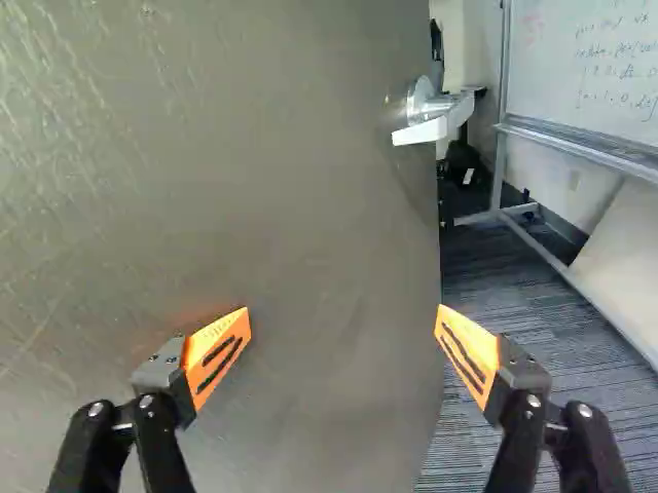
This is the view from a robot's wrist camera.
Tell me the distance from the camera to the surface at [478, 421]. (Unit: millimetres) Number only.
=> 851
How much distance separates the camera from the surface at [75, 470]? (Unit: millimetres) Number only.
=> 75
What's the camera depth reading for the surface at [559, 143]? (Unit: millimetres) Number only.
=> 956
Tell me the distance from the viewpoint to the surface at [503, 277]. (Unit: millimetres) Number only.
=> 1324
